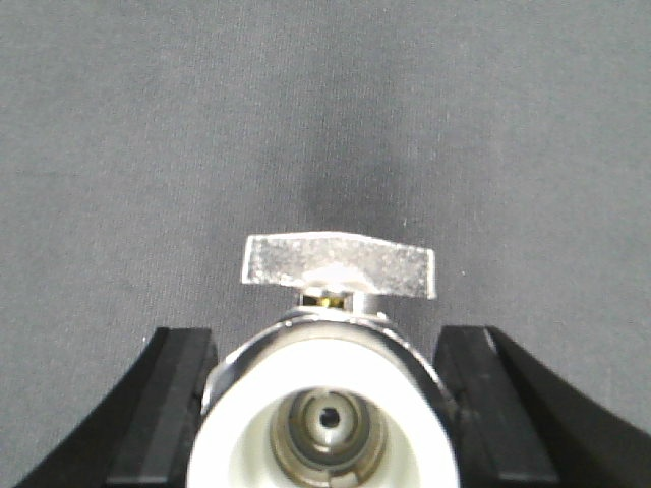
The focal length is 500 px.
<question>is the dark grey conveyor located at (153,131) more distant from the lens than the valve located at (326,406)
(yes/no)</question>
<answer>yes</answer>
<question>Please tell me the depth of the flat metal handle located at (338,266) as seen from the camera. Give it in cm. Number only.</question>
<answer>12</answer>
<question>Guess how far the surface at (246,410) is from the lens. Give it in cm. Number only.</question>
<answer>9</answer>
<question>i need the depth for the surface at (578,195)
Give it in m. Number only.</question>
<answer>0.33</answer>
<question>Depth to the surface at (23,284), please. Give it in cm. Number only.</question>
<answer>31</answer>
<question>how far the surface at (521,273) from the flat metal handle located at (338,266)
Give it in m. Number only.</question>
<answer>0.23</answer>
